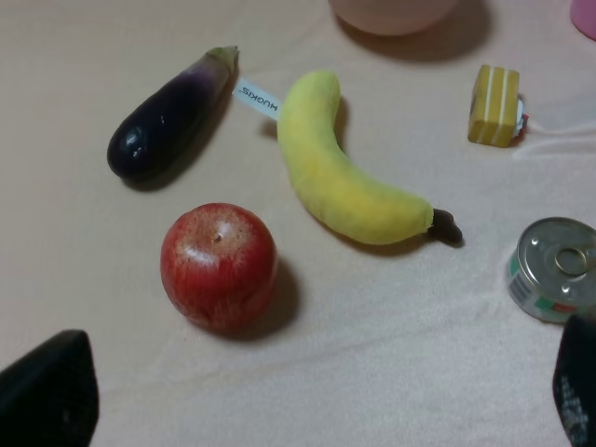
Does the round pale pink bowl located at (390, 14) lie beyond 100 cm of the camera?
no
Does the yellow plush banana located at (335, 182) lie beyond 16 cm of the camera?
yes
Does point (303, 35) lie beyond 130 cm of the camera?
no
Does point (554, 168) lie beyond 20 cm of the camera?
yes
